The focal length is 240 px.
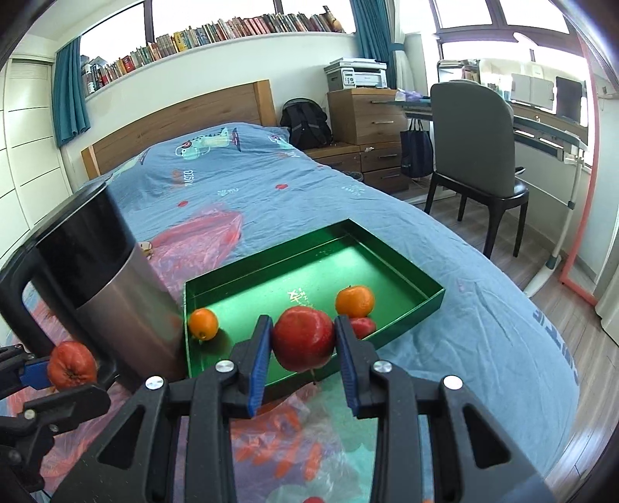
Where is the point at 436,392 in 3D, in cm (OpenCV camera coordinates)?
(4.7, 4.6, 6.4)

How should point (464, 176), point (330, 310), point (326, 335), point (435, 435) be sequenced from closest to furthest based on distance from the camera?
point (435, 435)
point (326, 335)
point (330, 310)
point (464, 176)

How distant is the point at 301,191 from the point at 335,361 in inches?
20.74

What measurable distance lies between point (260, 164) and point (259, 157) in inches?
5.73

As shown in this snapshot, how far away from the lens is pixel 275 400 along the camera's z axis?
20.0cm

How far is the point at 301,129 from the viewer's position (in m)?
1.463

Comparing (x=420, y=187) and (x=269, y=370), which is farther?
(x=420, y=187)

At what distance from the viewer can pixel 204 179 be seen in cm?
100.1

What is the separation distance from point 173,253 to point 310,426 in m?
0.412

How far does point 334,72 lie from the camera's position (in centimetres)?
134.1

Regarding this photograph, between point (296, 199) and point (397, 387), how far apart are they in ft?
1.915

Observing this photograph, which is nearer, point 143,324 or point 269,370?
point 143,324

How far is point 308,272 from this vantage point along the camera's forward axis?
14.11 inches

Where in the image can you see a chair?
(472, 147)

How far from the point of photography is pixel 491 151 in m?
0.602

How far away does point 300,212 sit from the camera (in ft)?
1.748

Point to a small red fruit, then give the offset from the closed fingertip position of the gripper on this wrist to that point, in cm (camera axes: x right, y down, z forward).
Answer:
(364, 327), offset (6.1, 3.1, 9.7)

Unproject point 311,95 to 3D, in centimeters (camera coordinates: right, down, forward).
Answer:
(7.2, -127.4, 153.3)

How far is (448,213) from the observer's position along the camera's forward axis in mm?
1397
